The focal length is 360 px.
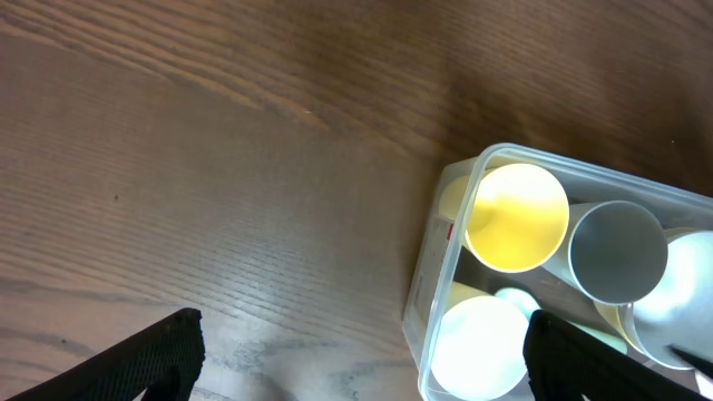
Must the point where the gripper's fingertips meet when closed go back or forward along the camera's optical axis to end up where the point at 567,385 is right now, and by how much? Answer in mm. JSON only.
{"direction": "back", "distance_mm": 23}

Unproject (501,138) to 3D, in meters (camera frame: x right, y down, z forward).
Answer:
(0.132, -0.058, 0.336)

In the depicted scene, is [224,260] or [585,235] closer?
[585,235]

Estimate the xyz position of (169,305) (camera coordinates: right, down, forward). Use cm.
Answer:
(-16.3, 9.0, 30.9)

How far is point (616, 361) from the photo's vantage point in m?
0.067

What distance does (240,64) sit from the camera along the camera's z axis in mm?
302

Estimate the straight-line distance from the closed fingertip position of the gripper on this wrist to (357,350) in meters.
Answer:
0.259

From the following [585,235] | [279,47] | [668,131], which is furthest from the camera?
[668,131]

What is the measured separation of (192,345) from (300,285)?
23.1 centimetres

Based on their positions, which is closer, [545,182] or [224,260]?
[545,182]

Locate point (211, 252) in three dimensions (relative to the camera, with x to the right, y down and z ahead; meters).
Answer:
(-0.128, 0.044, 0.310)

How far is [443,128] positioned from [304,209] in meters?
0.145

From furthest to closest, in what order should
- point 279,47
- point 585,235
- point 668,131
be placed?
point 668,131
point 279,47
point 585,235

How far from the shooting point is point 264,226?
31.4 cm

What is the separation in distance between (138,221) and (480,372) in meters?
0.293

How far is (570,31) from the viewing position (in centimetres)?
33.7

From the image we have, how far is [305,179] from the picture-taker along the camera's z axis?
316 millimetres

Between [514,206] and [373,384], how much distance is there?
206 mm

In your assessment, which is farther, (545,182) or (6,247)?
(6,247)

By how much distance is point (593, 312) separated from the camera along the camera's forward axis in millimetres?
360

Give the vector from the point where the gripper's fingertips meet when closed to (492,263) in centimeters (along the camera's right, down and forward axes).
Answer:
(9.3, 1.0, 15.6)

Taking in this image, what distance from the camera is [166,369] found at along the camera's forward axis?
8.3cm

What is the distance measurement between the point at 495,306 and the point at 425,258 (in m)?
0.074

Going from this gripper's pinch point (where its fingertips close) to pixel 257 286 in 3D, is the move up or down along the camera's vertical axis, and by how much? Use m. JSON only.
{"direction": "down", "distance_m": 0.041}

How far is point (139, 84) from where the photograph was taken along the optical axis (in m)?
0.294

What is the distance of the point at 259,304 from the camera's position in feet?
1.044

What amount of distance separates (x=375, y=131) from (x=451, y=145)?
7.1 cm
